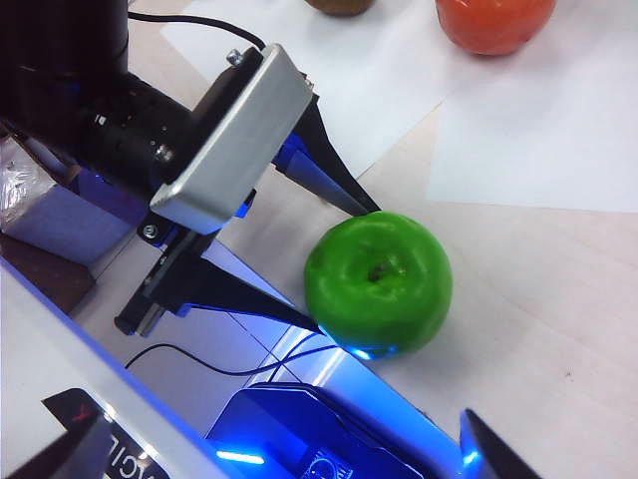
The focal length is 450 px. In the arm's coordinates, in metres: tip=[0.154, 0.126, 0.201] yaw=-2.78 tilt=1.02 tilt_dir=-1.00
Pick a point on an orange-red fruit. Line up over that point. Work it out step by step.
Orange-red fruit: pixel (493, 22)
Spot straight below the gripper: (414, 440)
Error right in the picture ~ 0.071 m
Error up in the picture ~ 0.239 m
Picture right, in the arm's axes = (cos(yaw), sin(yaw)) = (cos(-2.78), sin(-2.78)) = (-0.935, -0.354)
Picture up, in the arm's axes = (-sin(yaw), cos(yaw)) = (0.354, -0.935)
Move = error right * picture right + error up * picture up = 0.071 * (-0.935, -0.354) + 0.239 * (0.354, -0.935) = (0.018, -0.249) m
New position = tip + move = (0.154, 0.126) + (0.018, -0.249) = (0.172, -0.123) m
Distance to move = sqrt(0.018**2 + (-0.249)**2) = 0.250 m
Lined up before moving (within 0.02 m)? 0.250 >= 0.02, so no
